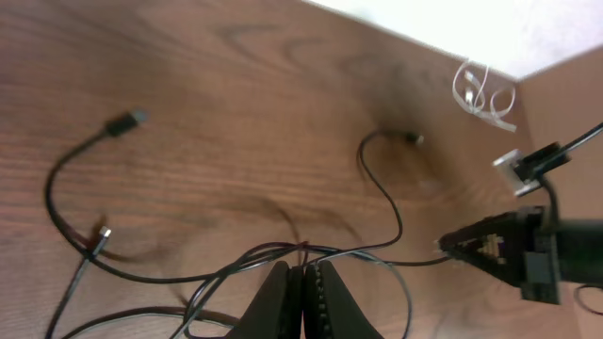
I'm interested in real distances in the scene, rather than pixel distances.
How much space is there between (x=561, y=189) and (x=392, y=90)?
59.9 cm

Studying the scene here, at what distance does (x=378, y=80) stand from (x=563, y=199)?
64.7 centimetres

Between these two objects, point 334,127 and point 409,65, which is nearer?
point 334,127

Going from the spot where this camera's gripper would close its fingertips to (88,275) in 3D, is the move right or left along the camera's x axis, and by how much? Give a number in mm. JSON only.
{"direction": "left", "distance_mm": 193}

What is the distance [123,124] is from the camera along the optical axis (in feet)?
1.026

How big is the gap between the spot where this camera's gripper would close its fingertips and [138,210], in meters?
0.266

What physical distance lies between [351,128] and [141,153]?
0.302 meters

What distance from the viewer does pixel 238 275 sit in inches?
13.55

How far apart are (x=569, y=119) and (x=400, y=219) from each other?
2.095 feet

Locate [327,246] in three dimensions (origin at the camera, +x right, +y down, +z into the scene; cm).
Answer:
(3.2, 10.4, 41.6)

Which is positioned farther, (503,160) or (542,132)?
(542,132)

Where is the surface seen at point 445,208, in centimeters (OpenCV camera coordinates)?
(26.7, 7.3, 57.6)

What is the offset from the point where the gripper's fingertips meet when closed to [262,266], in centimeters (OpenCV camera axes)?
(-4.8, 8.0, 26.6)

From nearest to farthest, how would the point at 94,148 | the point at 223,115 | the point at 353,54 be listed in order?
the point at 94,148 < the point at 223,115 < the point at 353,54

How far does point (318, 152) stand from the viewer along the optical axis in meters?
0.442

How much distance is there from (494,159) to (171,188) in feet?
2.340

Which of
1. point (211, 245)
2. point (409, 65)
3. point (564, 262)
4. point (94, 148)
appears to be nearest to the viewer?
point (564, 262)

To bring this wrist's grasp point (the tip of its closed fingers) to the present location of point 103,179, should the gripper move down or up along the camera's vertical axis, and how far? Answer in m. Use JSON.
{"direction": "up", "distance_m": 0.025}

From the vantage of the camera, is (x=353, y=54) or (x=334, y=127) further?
(x=353, y=54)

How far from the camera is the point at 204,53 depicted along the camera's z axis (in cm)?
37.9

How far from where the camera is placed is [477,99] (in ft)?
2.402

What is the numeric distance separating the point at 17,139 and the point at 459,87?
2.517 feet

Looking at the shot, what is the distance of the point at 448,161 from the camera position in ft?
2.015

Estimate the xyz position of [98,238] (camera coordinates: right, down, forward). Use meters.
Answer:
(-0.190, 0.064, 0.281)

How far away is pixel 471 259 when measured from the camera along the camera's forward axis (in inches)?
12.49

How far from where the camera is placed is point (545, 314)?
0.700 m

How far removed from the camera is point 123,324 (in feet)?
0.913
